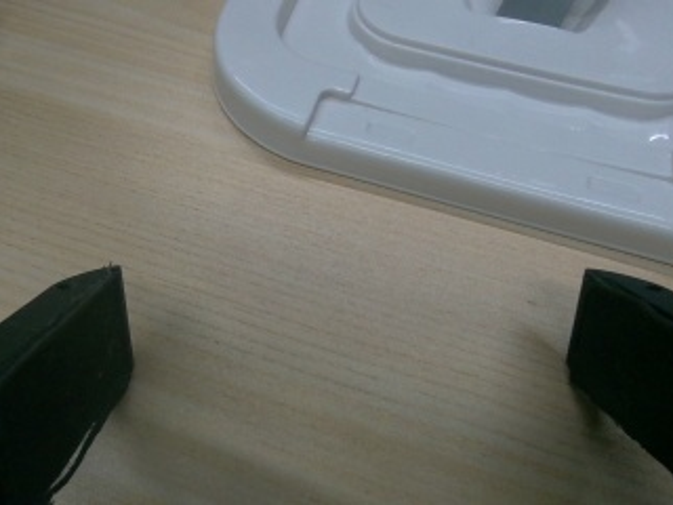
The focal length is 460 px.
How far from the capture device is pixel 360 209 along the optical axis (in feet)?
0.376

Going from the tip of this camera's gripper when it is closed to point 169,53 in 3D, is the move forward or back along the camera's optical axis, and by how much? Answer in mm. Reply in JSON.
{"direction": "forward", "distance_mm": 24}

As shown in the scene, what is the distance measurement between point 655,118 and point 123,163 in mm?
140

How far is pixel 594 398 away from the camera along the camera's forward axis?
0.296 ft

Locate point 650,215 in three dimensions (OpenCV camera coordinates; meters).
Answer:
(0.070, -0.008, 0.106)

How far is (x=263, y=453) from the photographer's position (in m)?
0.088

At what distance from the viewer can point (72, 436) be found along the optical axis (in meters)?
0.063

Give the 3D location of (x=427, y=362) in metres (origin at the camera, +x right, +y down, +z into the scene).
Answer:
(0.019, 0.023, 0.098)

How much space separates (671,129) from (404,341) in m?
0.091

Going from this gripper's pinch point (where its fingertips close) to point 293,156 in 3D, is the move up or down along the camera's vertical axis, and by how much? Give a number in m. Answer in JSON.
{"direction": "up", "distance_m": 0.031}

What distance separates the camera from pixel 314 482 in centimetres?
8.6

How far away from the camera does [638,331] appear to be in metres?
0.072

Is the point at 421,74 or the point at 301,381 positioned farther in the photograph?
the point at 421,74

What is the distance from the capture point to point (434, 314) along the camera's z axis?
0.103 m

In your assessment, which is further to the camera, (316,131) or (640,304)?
(316,131)

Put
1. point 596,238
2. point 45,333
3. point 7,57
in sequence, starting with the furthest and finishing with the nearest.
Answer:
1. point 7,57
2. point 596,238
3. point 45,333

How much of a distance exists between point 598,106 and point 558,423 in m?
0.082

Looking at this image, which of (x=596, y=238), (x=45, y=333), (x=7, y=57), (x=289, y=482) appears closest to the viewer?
(x=45, y=333)

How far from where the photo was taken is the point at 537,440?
0.092m

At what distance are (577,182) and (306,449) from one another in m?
0.085

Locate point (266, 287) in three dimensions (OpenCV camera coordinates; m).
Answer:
(-0.016, 0.008, 0.104)

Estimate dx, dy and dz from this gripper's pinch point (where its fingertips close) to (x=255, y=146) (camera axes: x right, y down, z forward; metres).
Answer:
(-0.024, -0.035, 0.009)

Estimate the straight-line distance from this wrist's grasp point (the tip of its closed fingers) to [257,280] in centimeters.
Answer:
2.2

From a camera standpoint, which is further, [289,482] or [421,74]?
[421,74]

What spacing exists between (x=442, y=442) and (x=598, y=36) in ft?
0.384

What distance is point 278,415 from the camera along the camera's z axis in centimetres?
9.1
